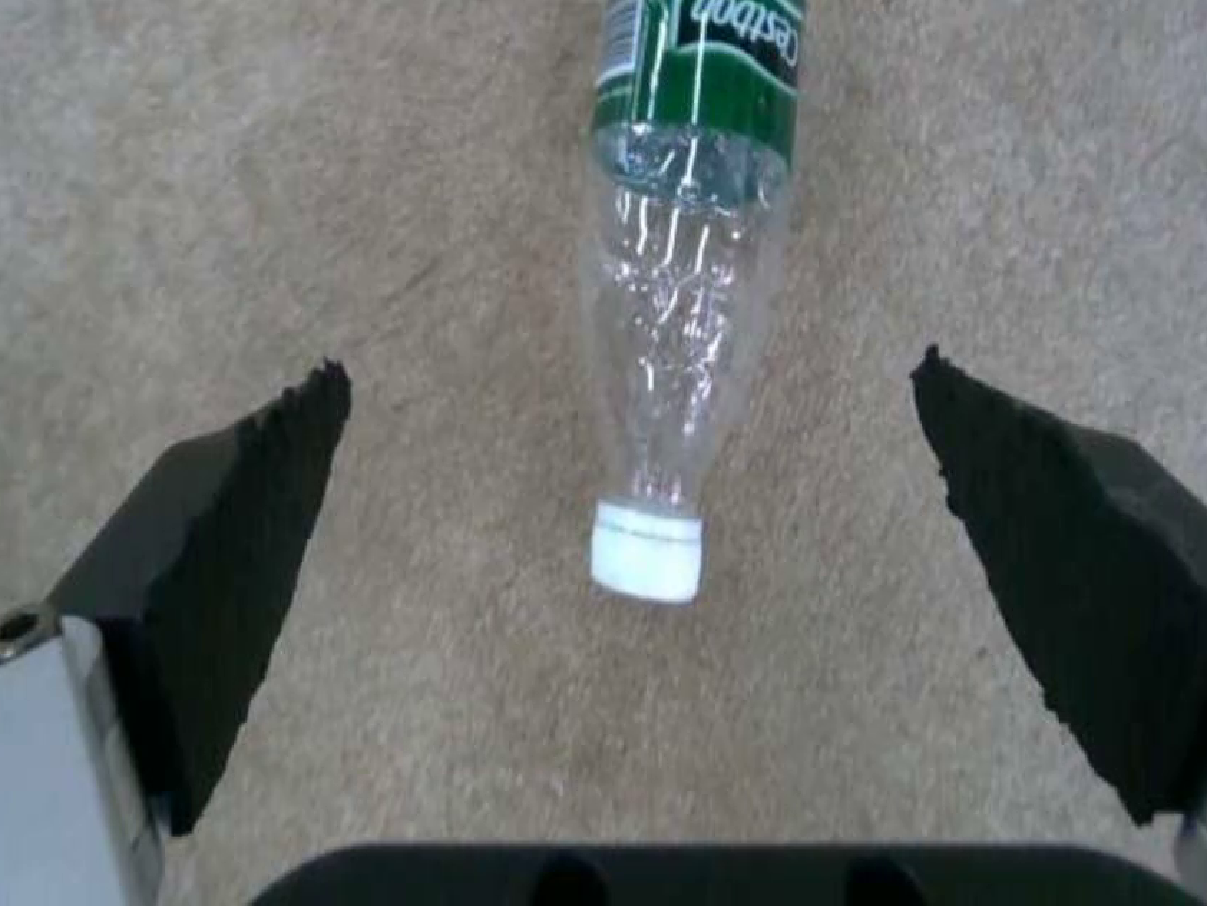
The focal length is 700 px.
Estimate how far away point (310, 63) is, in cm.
25.4
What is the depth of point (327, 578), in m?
0.239
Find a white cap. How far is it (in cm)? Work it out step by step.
Pixel: (647, 556)
Edge pixels: (591, 543), (700, 564)
Apparent size = √((700 − 591)² + (564 − 543)²) = 111 px
Physical size ≈ 3.0 cm
Distance from the camera = focal length × physical size / apparent size = 700 × 3.0 / 111 = 18.9 cm
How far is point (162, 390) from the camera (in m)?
0.256
